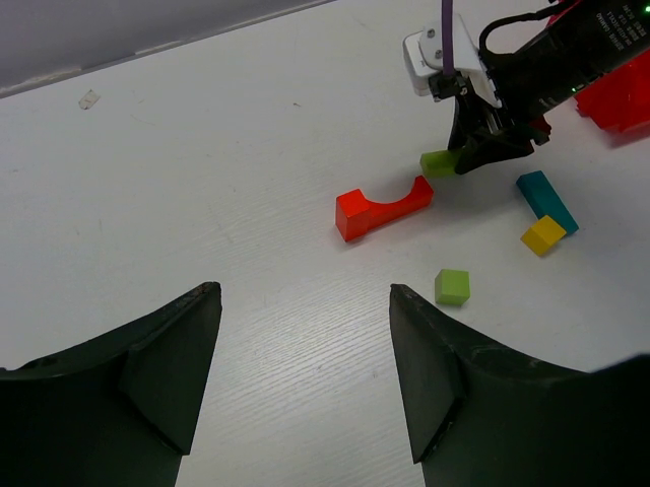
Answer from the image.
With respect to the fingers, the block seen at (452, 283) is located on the right.
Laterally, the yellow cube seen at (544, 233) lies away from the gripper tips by 8.8 inches to the right.
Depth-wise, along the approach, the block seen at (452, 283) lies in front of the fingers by 4.8 inches.
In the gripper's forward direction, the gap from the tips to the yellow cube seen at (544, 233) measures 6.8 inches.
